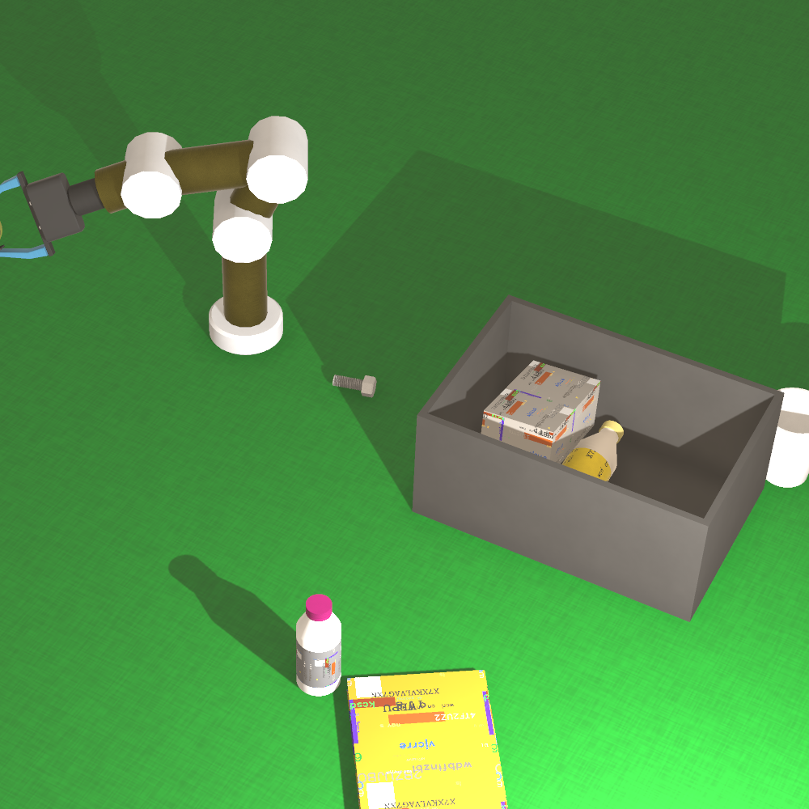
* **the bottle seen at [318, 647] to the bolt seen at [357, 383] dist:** 0.52 meters
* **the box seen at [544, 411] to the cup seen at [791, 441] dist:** 0.32 meters
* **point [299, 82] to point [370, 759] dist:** 1.35 meters
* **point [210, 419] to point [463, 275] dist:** 0.46 meters
